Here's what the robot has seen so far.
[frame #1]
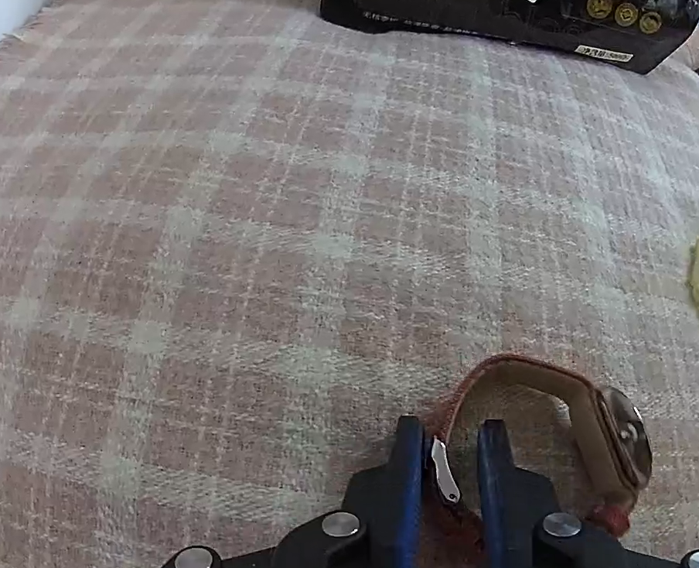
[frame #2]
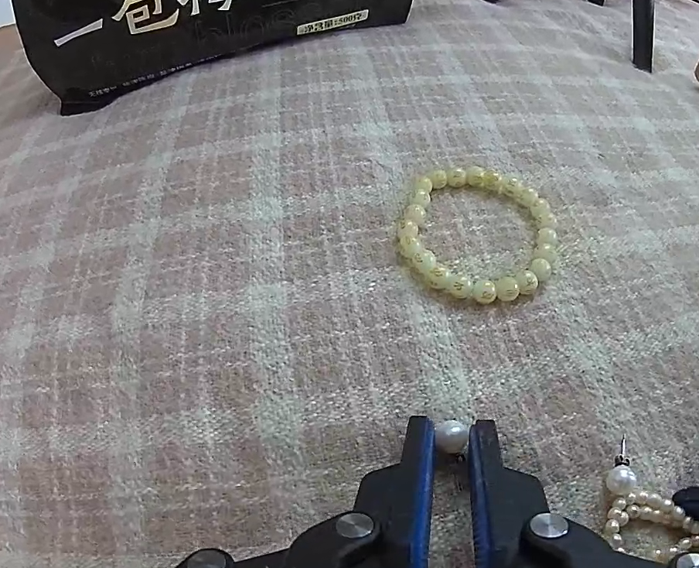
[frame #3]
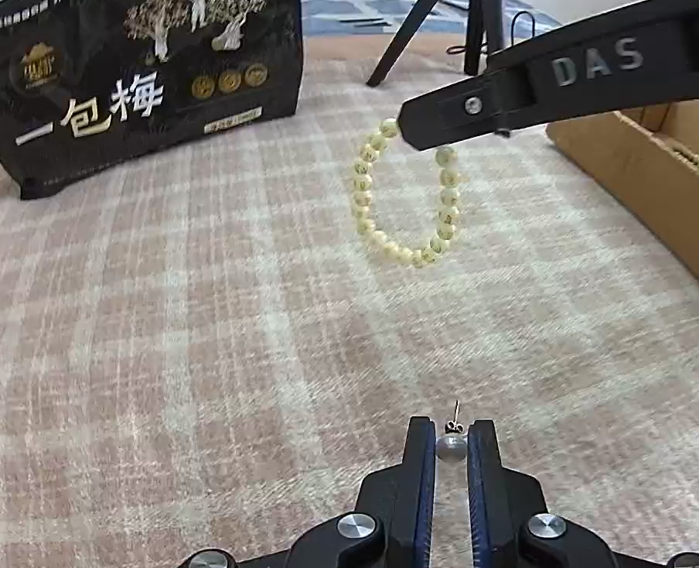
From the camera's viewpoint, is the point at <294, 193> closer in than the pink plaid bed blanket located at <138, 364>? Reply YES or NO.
NO

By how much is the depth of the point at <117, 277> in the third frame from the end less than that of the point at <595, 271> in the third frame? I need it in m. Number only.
0.11

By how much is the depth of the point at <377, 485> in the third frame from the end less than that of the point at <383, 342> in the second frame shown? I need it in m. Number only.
0.05

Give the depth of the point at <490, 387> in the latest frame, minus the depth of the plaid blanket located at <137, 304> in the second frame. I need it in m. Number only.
0.04

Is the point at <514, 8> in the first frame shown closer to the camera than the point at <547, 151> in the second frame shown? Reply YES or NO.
NO

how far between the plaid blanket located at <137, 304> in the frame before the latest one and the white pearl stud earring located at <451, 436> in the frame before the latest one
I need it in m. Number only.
0.11

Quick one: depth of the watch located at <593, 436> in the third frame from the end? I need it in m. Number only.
0.11

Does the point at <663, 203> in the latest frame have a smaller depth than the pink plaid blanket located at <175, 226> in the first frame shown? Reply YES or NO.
NO

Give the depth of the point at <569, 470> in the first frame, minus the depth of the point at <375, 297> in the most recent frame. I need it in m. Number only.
-0.11

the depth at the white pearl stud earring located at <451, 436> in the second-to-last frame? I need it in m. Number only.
0.12

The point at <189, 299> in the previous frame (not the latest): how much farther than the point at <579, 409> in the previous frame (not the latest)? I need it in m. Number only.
0.03

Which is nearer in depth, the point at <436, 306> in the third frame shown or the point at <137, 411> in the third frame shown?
point at <137, 411> in the third frame shown

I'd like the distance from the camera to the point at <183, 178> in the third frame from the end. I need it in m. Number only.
0.16

